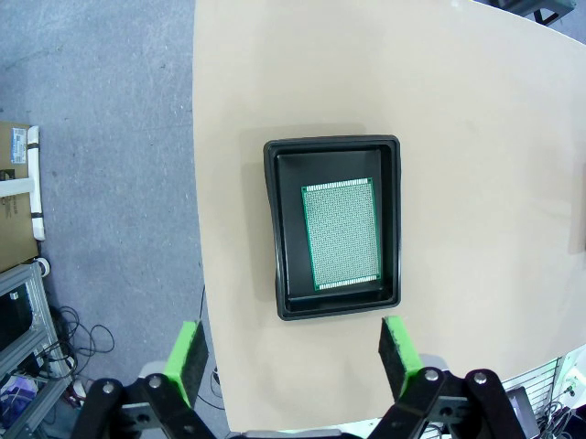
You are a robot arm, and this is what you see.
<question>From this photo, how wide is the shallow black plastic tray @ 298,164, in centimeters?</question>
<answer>13</answer>
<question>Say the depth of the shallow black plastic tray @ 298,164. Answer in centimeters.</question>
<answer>34</answer>
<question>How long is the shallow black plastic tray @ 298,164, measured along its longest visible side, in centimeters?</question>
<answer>19</answer>
